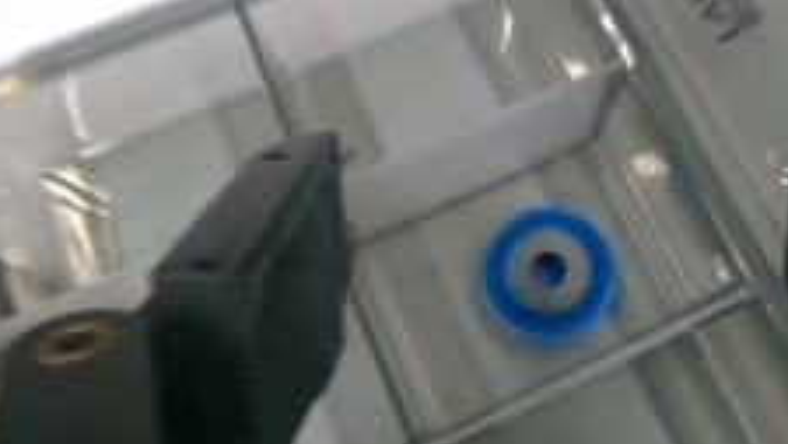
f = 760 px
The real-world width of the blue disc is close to 1.1 inches.
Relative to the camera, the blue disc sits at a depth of 6.6 inches.
